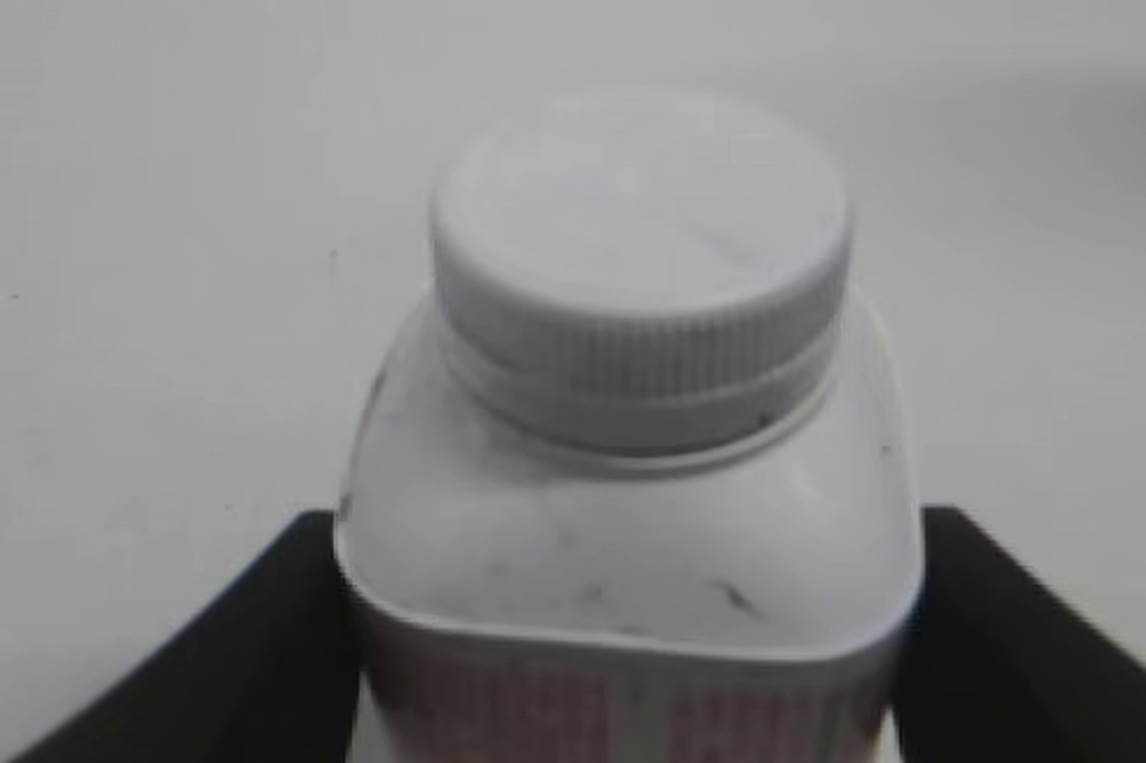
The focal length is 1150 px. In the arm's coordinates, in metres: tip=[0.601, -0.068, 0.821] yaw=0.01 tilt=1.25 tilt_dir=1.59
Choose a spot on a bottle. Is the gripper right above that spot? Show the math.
Bottle: pixel (625, 543)
Spot straight below the gripper: (623, 562)
Gap right in the picture ≈ 0.000 m
Gap up in the picture ≈ -0.013 m
Picture right, in the arm's axes = (cos(yaw), sin(yaw)) = (cos(0.01), sin(0.01)) = (1.000, 0.010)
Picture up, in the arm's axes = (-sin(yaw), cos(yaw)) = (-0.010, 1.000)
Move = gap right * picture right + gap up * picture up = 0.000 * (1.000, 0.010) + (-0.013) * (-0.010, 1.000) = (0.000, -0.013) m
Goal = tip + move = (0.601, -0.068) + (0.000, -0.013) = (0.601, -0.081) m
Length of the move = sqrt(0.000^2 + (-0.013)^2) = 0.013 m
Lined up (within 0.02 m)? 0.013 < 0.02, so yes
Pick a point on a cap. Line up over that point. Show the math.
Cap: pixel (642, 261)
Spot straight below the gripper: (623, 562)
Gap right in the picture ≈ 0.002 m
Gap up in the picture ≈ -0.001 m
Picture right, in the arm's axes = (cos(yaw), sin(yaw)) = (cos(0.01), sin(0.01)) = (1.000, 0.010)
Picture up, in the arm's axes = (-sin(yaw), cos(yaw)) = (-0.010, 1.000)
Move = gap right * picture right + gap up * picture up = 0.002 * (1.000, 0.010) + (-0.001) * (-0.010, 1.000) = (0.002, -0.001) m
Goal = tip + move = (0.601, -0.068) + (0.002, -0.001) = (0.603, -0.069) m
Length of the move = sqrt(0.002^2 + (-0.001)^2) = 0.002 m
Lined up to begin with (within 0.02 m)? 0.002 < 0.02, so yes
